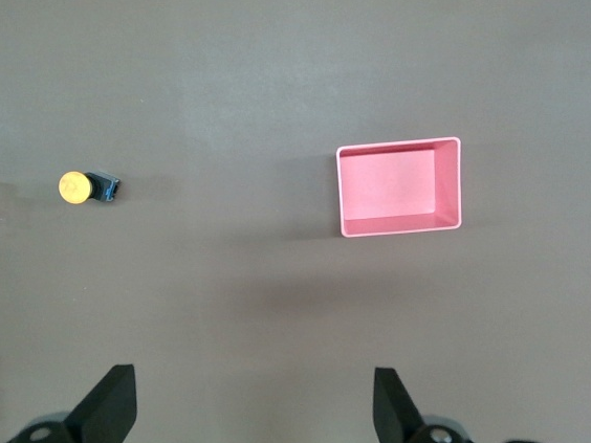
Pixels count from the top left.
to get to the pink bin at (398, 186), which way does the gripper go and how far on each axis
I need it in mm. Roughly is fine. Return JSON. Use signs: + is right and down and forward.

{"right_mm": 167, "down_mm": -73, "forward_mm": 393}

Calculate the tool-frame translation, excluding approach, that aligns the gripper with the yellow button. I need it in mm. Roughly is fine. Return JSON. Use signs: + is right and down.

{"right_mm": -238, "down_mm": -77}

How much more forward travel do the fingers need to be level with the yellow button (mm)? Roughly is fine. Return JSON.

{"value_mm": 331}

